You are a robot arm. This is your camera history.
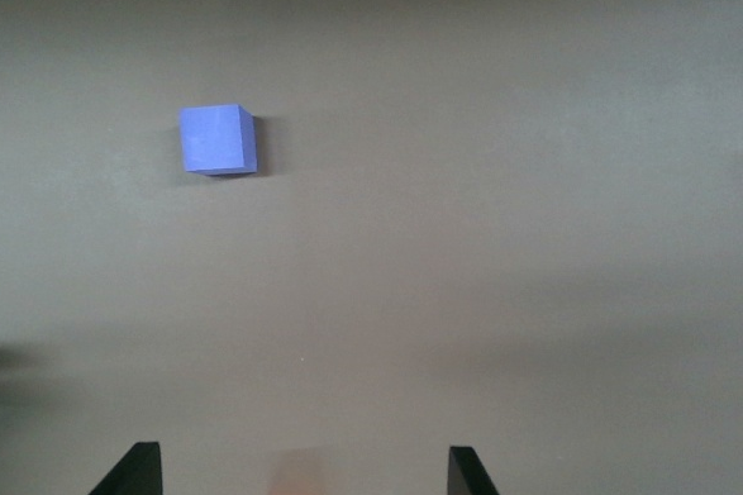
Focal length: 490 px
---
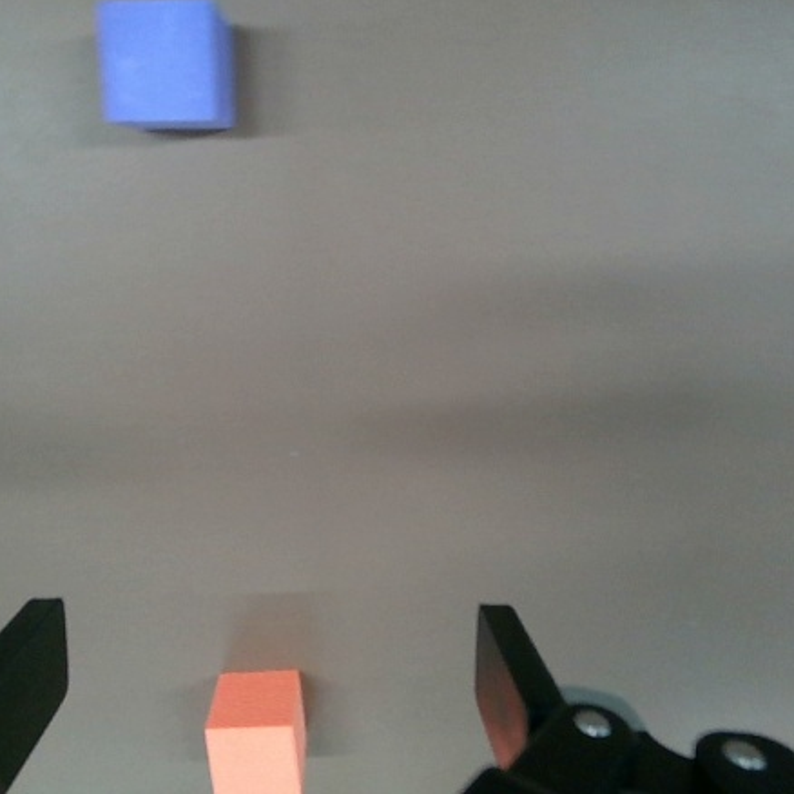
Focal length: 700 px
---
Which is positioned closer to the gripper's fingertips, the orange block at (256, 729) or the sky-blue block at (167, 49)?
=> The sky-blue block
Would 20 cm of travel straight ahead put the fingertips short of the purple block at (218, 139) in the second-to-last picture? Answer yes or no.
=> Yes
